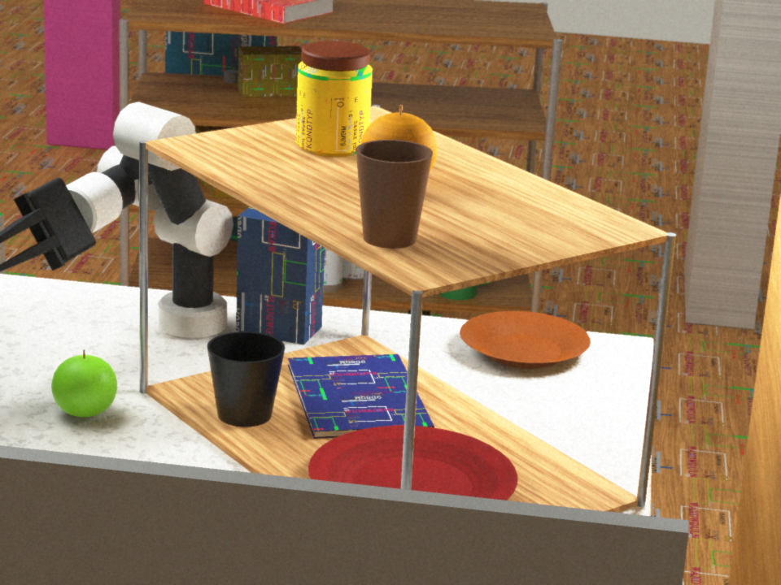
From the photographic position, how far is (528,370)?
7.131 feet

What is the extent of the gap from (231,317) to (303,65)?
0.458 m

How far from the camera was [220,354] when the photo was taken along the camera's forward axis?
2.007m

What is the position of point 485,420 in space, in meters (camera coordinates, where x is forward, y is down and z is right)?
(2.028, 0.141, 0.104)

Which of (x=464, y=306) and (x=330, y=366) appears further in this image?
(x=464, y=306)

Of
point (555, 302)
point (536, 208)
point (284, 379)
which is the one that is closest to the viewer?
point (536, 208)

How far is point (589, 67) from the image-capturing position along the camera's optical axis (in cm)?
606.4

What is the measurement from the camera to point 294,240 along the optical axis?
7.109ft

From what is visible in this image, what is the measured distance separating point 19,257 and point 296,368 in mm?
341

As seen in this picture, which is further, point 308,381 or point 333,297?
point 333,297

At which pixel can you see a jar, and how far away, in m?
(333, 97), 1.911 m

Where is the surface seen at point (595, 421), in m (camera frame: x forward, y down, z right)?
(2.055, 0.144, 0.229)

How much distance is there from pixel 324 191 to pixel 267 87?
5.795 ft

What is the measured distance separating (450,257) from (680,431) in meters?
1.948

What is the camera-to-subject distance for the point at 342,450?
6.276 feet

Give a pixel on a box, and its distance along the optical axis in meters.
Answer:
(277, 279), 2.192 meters

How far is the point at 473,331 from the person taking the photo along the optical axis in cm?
223.9

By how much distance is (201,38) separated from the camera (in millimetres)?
3852

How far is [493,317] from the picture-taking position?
2.274 m
